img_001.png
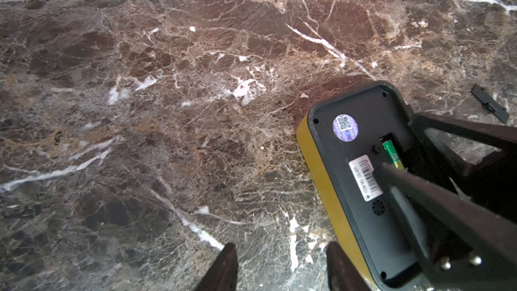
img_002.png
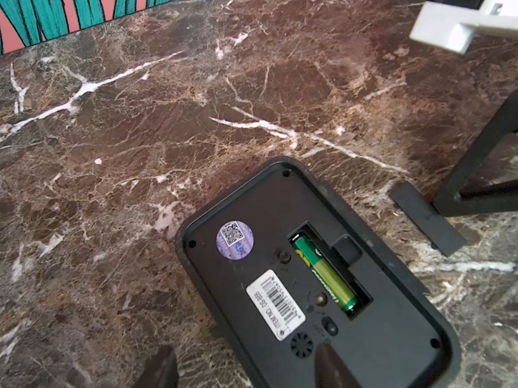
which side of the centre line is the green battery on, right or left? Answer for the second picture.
right

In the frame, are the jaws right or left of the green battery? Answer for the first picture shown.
left

